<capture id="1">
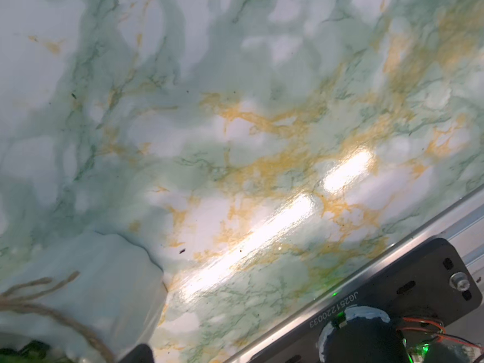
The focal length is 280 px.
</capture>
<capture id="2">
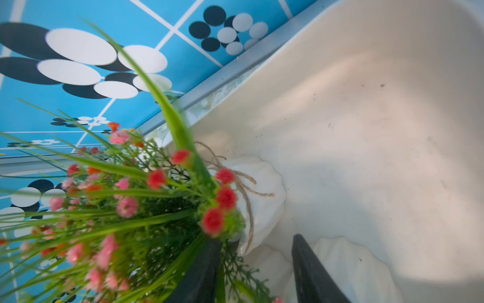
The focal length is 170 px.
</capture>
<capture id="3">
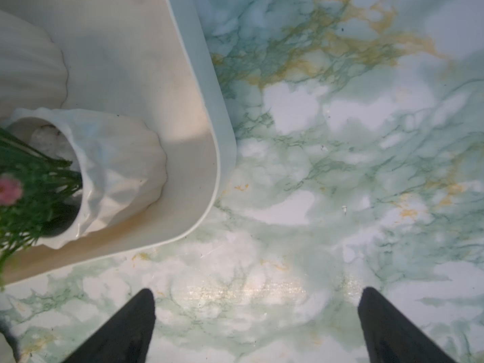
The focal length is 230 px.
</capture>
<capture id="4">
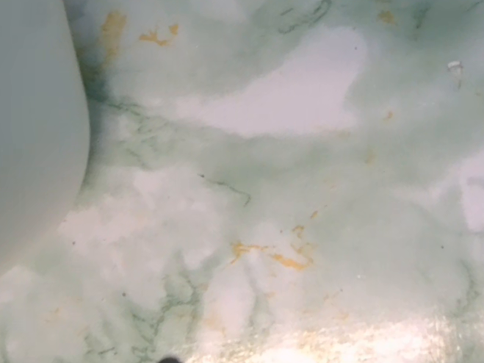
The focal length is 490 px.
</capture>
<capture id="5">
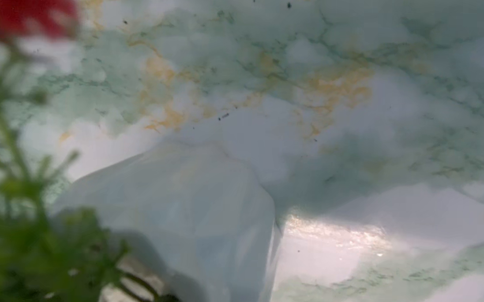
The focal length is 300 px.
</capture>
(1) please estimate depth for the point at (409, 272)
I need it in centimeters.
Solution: 14.1
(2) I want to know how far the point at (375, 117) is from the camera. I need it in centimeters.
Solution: 13.4
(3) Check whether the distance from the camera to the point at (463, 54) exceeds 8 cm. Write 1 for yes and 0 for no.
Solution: 1
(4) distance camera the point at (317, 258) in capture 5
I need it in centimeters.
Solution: 15.1
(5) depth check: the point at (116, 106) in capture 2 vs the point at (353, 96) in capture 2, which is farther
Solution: point at (116, 106) in capture 2
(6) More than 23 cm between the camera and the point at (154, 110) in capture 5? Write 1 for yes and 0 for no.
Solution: 0
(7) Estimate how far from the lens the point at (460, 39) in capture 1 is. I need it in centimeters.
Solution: 15.8
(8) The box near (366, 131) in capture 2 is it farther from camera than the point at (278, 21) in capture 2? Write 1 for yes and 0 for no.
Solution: 0
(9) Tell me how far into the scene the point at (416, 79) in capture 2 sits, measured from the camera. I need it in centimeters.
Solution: 13.3
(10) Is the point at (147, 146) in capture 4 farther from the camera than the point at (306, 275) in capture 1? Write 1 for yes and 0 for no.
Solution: 0
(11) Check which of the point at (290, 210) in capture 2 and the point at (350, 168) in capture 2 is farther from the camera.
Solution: point at (290, 210) in capture 2
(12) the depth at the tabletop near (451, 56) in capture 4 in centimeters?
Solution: 13.4
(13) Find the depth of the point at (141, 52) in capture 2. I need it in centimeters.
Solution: 21.7
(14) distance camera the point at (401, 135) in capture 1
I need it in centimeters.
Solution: 17.6
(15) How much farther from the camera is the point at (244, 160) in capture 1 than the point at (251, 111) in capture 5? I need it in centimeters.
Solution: 4.4
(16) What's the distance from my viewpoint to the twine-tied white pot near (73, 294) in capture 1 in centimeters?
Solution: 16.0
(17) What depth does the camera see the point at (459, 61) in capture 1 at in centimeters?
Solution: 16.1
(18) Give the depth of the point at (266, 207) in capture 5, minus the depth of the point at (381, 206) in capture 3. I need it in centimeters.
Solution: -4.9
